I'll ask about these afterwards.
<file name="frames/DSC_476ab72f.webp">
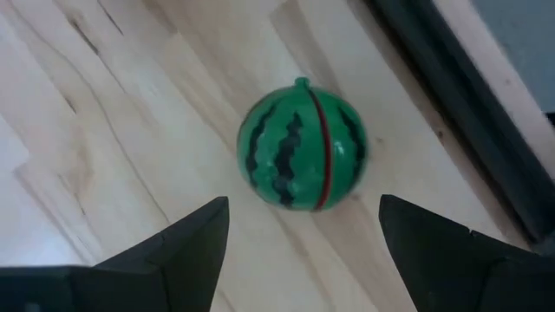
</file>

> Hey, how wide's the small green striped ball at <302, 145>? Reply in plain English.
The physical width of the small green striped ball at <302, 145> comes out to 2.5 inches.
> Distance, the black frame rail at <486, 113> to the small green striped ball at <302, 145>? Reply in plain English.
The segment joining the black frame rail at <486, 113> and the small green striped ball at <302, 145> has a length of 4.1 inches.
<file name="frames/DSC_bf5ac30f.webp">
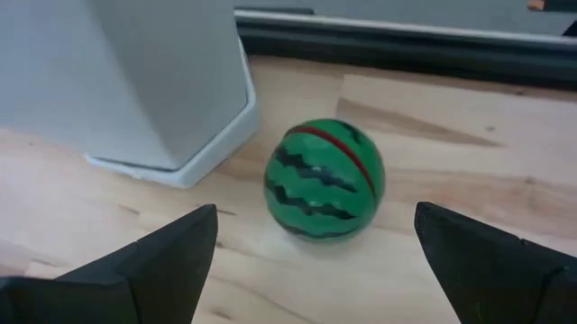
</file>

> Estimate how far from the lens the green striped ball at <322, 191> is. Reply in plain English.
In camera coordinates, the green striped ball at <322, 191> has a depth of 5.3 inches.
